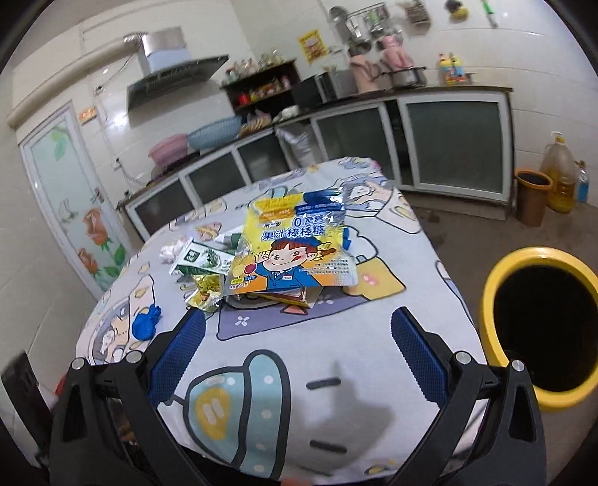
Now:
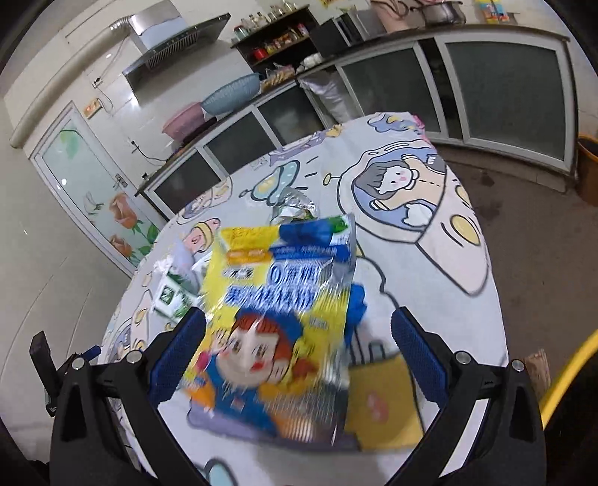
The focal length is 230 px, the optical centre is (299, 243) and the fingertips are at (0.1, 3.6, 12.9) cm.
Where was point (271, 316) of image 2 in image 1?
[298, 240]
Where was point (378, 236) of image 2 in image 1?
[351, 216]
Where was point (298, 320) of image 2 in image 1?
[316, 239]
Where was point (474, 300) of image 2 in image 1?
[413, 235]
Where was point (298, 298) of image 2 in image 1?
[314, 230]
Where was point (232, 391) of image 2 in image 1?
[281, 272]
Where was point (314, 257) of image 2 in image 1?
[322, 210]
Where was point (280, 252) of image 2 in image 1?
[300, 210]
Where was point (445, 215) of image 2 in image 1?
[391, 205]
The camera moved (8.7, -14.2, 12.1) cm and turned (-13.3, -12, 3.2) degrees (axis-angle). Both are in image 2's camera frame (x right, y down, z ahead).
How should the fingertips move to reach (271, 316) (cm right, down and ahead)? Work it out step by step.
Same point in image 1: (298, 240)
Lens distortion: small
Without the rotation = (298, 240) rotated by (13.3, 12, -3.2) degrees = (346, 183)
Shift in y = 183 - 316 = -133 px
Pixels from centre = 183 - 243 = -60 px
Depth = (focal length * move down - pixels from centre * move ahead) / shift = (230 * (-14.2) - (-60) * 12.1) / (-133) = (-3266 - (-726)) / (-133) = -2540 / (-133) = 19.1 cm
Right of the camera ~ -2.4 cm
Down from the camera ~ 6.3 cm
Offset = (right, down, depth) - fingertips = (-2.4, 6.3, 19.1) - (0.1, 3.6, 12.9) = (-2.5, 2.7, 6.2) cm
Would closing now pinch that exact spot? no
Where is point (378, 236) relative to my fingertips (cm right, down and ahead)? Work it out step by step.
Same point in image 1: (351, 216)
Lens distortion: small
Without the rotation = (351, 216) rotated by (13.3, 12, -3.2) degrees = (407, 150)
Shift in y = 150 - 236 = -86 px
Pixels from centre = 150 - 243 = -93 px
Depth = (focal length * move down - pixels from centre * move ahead) / shift = (230 * (-14.2) - (-93) * 12.1) / (-86) = (-3266 - (-1125.3)) / (-86) = -2140.7 / (-86) = 24.9 cm
Right of the camera ~ 8.9 cm
Down from the camera ~ -0.8 cm
Offset = (right, down, depth) - fingertips = (8.9, -0.8, 24.9) - (0.1, 3.6, 12.9) = (8.8, -4.4, 12.0) cm
Would closing now pinch that exact spot? no
